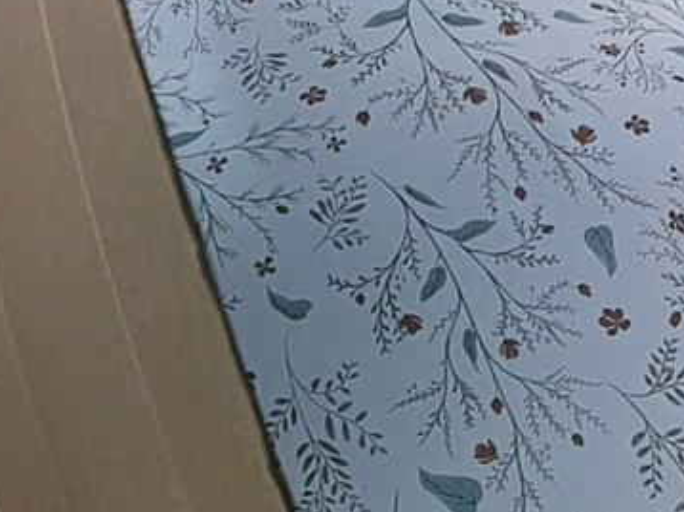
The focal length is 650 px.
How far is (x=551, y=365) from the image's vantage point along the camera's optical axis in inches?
12.58

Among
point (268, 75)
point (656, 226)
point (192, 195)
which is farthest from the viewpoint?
point (268, 75)

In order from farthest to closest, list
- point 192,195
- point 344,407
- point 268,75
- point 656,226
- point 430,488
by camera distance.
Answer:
1. point 268,75
2. point 192,195
3. point 656,226
4. point 344,407
5. point 430,488

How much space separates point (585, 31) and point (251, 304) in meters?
0.31

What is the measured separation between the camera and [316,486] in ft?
0.99

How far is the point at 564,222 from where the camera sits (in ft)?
1.18

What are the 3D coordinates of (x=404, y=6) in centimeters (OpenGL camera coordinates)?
(4.6, 18.6, -46.2)

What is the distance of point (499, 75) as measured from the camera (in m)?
0.42

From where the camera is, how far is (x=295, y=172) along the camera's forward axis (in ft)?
1.29

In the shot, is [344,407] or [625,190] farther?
[625,190]

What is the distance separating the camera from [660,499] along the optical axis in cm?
27.9

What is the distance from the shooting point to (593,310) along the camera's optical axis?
331 mm

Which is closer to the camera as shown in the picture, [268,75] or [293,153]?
[293,153]

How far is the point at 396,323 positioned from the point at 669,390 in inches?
5.91

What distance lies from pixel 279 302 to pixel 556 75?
240mm

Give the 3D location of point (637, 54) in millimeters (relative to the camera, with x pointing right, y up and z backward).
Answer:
(209, 147, -420)

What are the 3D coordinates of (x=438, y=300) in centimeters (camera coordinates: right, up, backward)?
(5.1, -2.4, -34.4)

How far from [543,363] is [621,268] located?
0.07m

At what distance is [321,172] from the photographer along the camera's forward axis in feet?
1.29

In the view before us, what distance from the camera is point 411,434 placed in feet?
1.02

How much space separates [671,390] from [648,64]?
0.780ft

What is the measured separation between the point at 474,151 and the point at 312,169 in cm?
9.9

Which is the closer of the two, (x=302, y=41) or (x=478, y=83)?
(x=478, y=83)
